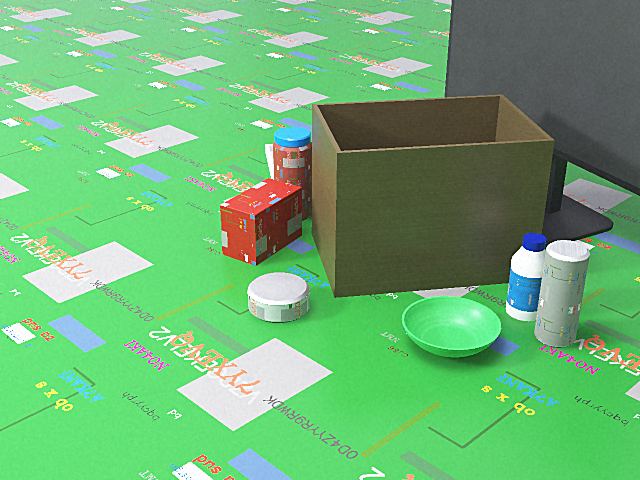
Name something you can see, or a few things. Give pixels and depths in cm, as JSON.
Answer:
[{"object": "bottle", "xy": [526, 278], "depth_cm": 116.2}, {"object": "bowl", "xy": [451, 325], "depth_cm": 117.1}]

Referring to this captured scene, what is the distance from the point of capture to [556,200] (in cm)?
146.2

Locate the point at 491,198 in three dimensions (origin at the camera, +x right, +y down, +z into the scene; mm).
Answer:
(237, -57, 1211)

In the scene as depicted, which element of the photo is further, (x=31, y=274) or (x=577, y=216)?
(x=577, y=216)

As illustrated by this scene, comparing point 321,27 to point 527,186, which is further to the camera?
point 321,27

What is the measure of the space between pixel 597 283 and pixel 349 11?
1752 mm

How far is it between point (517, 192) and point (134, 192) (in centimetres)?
69.4

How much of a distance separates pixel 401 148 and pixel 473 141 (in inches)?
10.46

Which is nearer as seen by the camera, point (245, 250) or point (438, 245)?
point (438, 245)

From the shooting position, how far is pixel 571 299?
109.7 cm

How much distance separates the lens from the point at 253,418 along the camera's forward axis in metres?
1.004

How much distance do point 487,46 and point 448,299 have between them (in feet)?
1.737

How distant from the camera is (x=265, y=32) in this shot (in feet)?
8.418

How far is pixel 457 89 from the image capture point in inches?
62.87

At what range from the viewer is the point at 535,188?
47.86 inches

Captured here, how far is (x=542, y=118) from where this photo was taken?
141.5 centimetres

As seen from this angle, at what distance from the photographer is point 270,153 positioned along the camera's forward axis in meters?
1.681

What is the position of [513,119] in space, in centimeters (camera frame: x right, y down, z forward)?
(28.9, -18.0, 130.7)
